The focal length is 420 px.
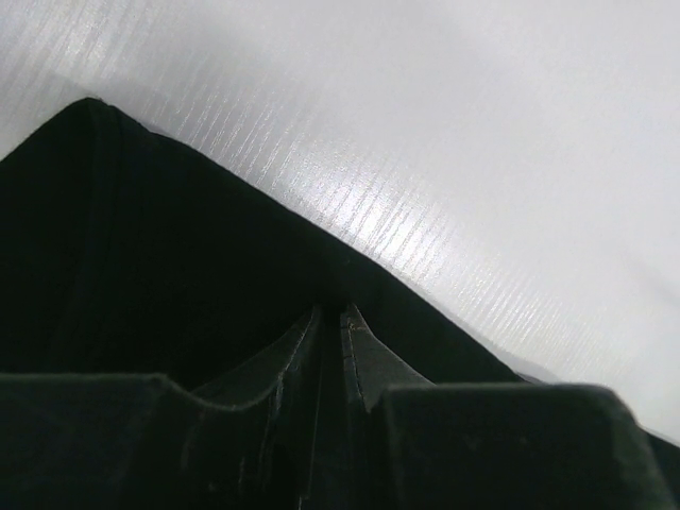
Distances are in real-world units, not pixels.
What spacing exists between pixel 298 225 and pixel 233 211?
2.0cm

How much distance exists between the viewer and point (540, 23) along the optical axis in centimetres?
15.3

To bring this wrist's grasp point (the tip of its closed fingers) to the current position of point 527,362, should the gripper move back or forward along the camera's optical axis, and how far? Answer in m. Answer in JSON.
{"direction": "forward", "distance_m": 0.062}

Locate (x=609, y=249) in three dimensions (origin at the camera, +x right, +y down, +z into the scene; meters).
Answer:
(0.136, -0.006, 0.210)

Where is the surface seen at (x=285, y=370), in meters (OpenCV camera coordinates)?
(-0.012, 0.023, 0.087)

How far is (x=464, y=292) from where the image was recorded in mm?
180

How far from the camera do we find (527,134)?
0.548 ft

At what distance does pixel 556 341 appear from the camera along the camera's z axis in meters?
0.216

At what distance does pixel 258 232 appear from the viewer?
12.8 centimetres

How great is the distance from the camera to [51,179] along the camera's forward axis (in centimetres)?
10.6

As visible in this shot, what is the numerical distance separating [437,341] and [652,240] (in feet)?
0.482

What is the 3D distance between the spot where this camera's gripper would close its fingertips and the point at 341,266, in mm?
19

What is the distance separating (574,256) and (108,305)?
19.8cm

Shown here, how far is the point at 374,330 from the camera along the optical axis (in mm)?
154

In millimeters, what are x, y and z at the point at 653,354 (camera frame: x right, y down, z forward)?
(197, 60, 260)

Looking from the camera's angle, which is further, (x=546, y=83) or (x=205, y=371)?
(x=546, y=83)

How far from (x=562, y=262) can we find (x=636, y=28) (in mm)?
103

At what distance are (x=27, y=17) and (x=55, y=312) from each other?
0.074 meters

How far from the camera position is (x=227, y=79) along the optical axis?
11.9 centimetres

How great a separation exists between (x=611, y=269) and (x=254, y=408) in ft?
0.719

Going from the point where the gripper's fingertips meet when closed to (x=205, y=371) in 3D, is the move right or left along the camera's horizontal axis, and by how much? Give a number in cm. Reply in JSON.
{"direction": "left", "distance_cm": 3.8}

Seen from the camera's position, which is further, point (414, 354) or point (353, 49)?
point (414, 354)

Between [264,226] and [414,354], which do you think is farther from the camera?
[414,354]

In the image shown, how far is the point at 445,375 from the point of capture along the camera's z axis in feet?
0.575

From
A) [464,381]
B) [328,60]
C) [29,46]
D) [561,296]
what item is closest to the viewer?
[29,46]

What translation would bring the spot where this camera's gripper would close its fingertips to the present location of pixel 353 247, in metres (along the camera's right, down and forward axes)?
(0.010, -0.023, 0.002)

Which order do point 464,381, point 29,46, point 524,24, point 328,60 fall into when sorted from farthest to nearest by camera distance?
point 464,381 > point 524,24 > point 328,60 > point 29,46
